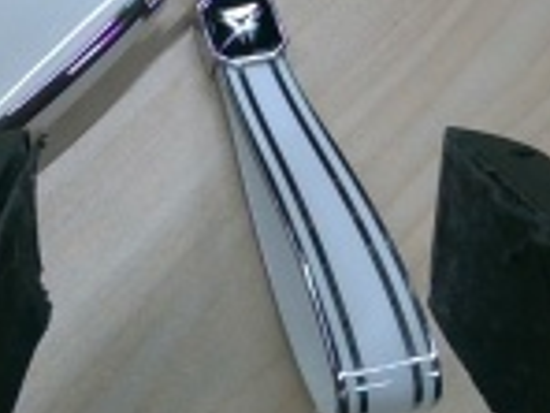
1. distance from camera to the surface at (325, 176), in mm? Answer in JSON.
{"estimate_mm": 143}
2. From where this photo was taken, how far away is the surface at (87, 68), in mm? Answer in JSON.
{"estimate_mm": 147}
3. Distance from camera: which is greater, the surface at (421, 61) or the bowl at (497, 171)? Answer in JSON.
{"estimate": null}
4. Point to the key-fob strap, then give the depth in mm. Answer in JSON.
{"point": [321, 243], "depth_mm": 135}
